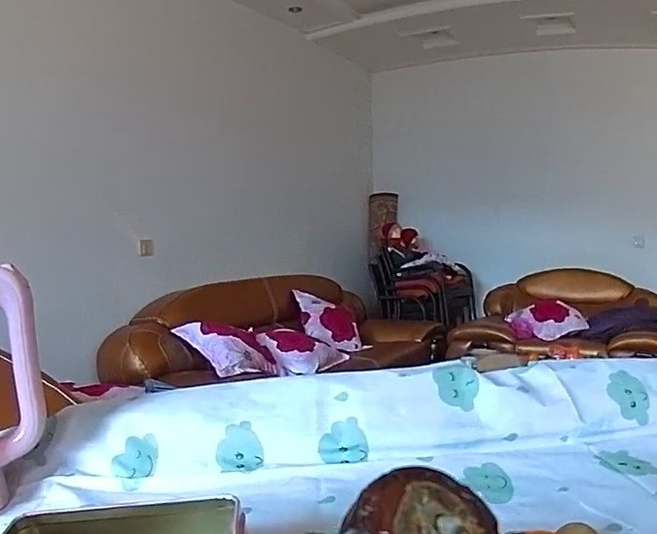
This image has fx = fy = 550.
> In terms of distance to the camera, which is greater: the spot at pixel 319,400 or the spot at pixel 482,304?
spot at pixel 482,304
> How far does the spot at pixel 390,247 lie from the point of view of this shot (m)?
4.31
> Quick one: depth of the spot at pixel 366,144 (m)?
4.89
> Estimate the true distance between the spot at pixel 214,89 and the spot at pixel 227,507. (in m)
3.39
> For the spot at pixel 227,507 and the spot at pixel 489,51, whose distance to the camera is larger?
spot at pixel 489,51
> What's the camera depth reading for the spot at pixel 214,89 (m)?
3.34
> how far is the spot at pixel 489,51 from the spot at pixel 319,400 in real life
(in m)
4.61
